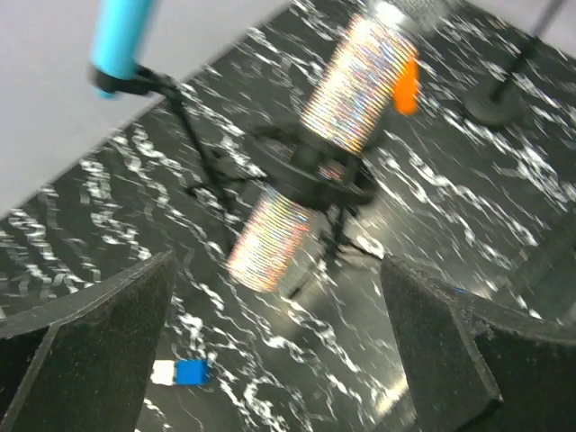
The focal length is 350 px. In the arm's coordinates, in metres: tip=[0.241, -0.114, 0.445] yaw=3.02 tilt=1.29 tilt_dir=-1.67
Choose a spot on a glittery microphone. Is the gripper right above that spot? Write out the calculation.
Glittery microphone: at (373, 58)
Spot straight below the gripper: (303, 342)
Error right in the picture ≈ 0.053 m
Error up in the picture ≈ 0.119 m
Picture right, in the arm's axes = (cos(yaw), sin(yaw)) = (cos(3.02), sin(3.02)) = (-0.993, 0.121)
Picture up, in the arm's axes = (-sin(yaw), cos(yaw)) = (-0.121, -0.993)
Move = error right × picture right + error up × picture up = 0.053 × (-0.993, 0.121) + 0.119 × (-0.121, -0.993) = (-0.067, -0.112) m
Target = tip + move = (0.241, -0.114) + (-0.067, -0.112) = (0.174, -0.226) m
Distance to move = √((-0.067)² + (-0.112)²) = 0.131 m
Lined up (within 0.02 m)? 0.131 ≥ 0.02, so no
